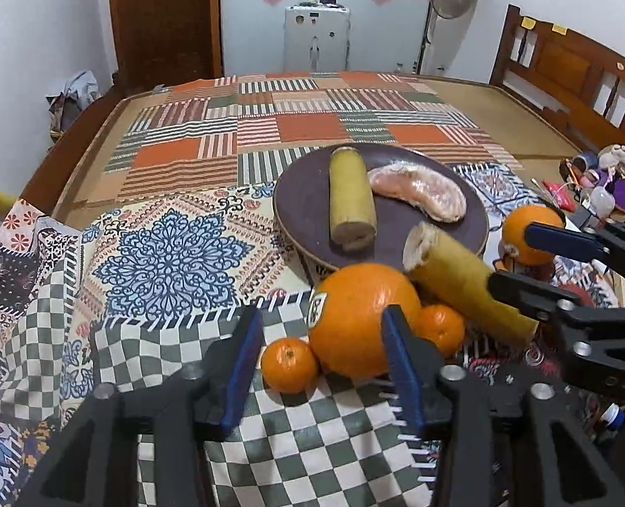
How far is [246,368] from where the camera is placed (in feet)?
0.29

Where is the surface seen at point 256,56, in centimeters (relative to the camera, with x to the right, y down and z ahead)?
(-38.6, -129.0, 173.2)

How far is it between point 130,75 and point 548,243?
2.93 m

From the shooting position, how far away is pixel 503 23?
1.12 m

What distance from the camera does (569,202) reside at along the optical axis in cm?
64.0

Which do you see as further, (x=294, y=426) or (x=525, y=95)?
(x=525, y=95)

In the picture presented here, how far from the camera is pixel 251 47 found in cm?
168.3

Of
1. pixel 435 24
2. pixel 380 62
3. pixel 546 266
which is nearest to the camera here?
pixel 546 266

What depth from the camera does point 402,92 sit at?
1057mm

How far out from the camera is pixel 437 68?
1.83 m

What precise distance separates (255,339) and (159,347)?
5.06 inches

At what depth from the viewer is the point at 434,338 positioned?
17.2cm

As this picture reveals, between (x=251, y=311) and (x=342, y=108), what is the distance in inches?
36.35

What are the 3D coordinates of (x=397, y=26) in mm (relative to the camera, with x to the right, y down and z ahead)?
(590, -1589, 1701)

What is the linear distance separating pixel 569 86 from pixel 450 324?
4.934ft

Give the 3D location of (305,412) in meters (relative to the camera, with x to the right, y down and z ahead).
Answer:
(-0.005, 0.095, 0.169)

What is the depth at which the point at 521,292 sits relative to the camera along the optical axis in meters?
0.13

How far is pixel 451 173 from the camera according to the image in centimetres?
30.0

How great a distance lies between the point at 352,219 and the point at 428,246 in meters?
0.07

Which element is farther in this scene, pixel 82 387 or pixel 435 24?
pixel 435 24

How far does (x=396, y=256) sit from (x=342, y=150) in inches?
4.88

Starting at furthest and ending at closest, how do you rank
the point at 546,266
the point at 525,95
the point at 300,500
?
the point at 525,95
the point at 546,266
the point at 300,500

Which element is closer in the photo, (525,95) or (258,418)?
(258,418)
